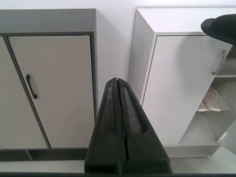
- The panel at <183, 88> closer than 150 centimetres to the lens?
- Yes.
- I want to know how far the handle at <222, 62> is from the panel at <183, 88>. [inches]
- approx 6.0 inches
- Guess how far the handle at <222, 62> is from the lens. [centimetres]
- Roughly 57.9 centimetres from the viewpoint.
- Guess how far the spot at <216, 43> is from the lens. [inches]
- It's roughly 21.3 inches from the lens.
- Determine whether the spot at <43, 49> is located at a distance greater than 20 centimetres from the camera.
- Yes.
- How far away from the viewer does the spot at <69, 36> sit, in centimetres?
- Depth: 47.3 centimetres.
